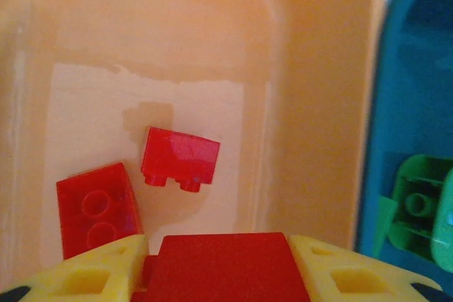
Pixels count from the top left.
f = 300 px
Work out whether, in its camera frame, the gripper shifts up or down to point straight at the orange bin at 320,108. Tell me briefly.
Answer:
Up, in its own frame.
is the orange bin at 320,108 on the gripper's right side
Answer:
Yes
How far is it, along the gripper's heading, from the fingertips to the orange bin at 320,108? A rough figure will do. Tell me briefly.
Answer:
6 cm more.
How far away does the red brick at 228,271 sit from the point where this was shot? A rough figure will do. Answer in a sentence.
Answer:
Its depth is about 7 cm.
